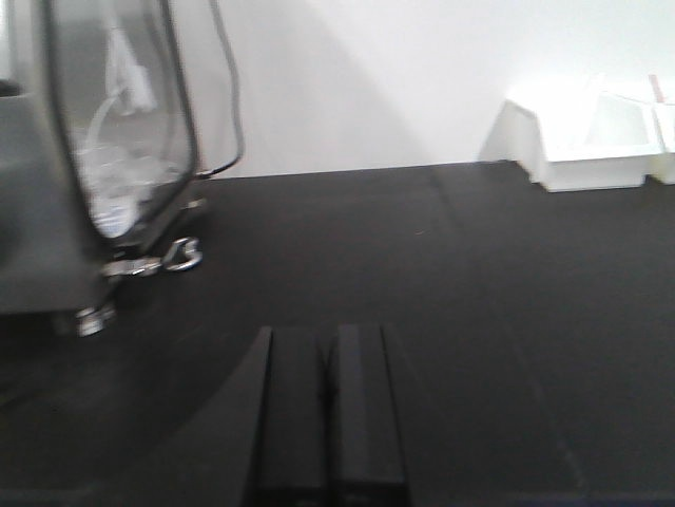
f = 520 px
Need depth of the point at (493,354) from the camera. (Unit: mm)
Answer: 426 millimeters
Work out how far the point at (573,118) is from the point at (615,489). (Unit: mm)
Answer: 735 millimeters
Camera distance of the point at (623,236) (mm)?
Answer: 613 millimeters
